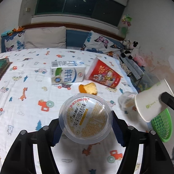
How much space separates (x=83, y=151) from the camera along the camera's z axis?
0.137m

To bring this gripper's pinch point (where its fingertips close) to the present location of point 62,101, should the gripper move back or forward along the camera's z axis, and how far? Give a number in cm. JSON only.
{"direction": "forward", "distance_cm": 8.6}

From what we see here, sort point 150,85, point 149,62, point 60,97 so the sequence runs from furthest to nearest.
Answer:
point 149,62, point 150,85, point 60,97

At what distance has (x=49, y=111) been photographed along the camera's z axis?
0.607 ft

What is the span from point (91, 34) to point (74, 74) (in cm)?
102.1

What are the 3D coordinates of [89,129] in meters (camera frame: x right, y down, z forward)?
(0.003, 0.054, 0.097)

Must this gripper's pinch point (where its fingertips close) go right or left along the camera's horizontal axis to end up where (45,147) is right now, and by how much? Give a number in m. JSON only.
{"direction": "left", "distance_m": 0.034}

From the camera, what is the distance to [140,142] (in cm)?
5.5

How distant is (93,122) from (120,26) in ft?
7.220

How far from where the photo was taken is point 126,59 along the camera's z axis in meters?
1.142

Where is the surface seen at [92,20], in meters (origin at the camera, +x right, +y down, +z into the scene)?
(0.112, -1.481, 1.376)

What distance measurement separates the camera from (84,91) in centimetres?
23.7

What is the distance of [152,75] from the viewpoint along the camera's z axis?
867 millimetres

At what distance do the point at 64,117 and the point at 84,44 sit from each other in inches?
45.65

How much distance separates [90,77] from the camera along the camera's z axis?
276 mm

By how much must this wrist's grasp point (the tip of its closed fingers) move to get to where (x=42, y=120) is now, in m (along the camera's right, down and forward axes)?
(-0.106, 0.038, 0.035)

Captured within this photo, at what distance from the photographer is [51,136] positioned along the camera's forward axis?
0.209ft

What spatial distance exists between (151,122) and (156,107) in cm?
18.7

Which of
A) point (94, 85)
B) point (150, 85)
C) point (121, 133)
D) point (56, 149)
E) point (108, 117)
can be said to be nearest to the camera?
point (121, 133)

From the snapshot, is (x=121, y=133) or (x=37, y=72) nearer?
(x=121, y=133)

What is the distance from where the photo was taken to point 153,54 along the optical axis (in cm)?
82.2

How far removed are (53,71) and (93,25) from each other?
6.049 feet

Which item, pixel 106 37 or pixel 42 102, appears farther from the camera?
pixel 106 37

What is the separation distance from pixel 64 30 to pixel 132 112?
1147 millimetres

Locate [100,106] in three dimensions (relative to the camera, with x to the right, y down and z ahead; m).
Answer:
(0.018, 0.026, 0.110)

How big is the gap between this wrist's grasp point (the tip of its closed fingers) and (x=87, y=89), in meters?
0.122

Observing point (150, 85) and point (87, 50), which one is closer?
point (150, 85)
